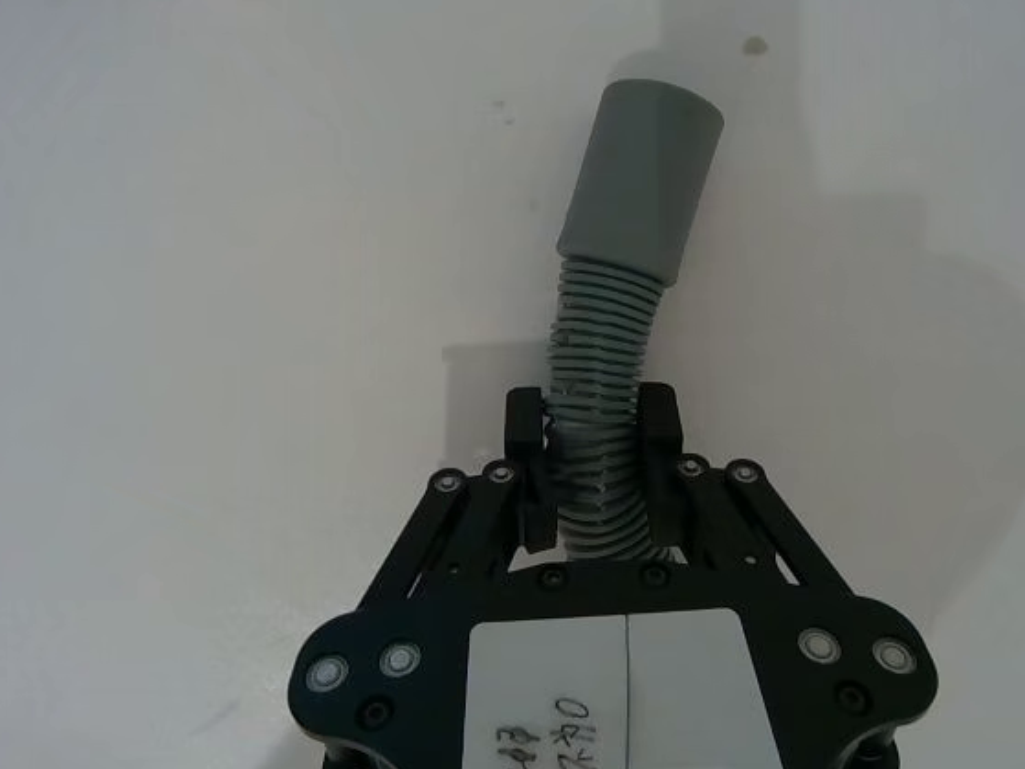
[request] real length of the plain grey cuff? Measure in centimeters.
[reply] About 3.8cm, I think.
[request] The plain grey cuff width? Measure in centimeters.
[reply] Looks like 2.5cm.
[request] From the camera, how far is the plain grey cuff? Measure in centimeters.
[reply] 14.4cm, roughly.
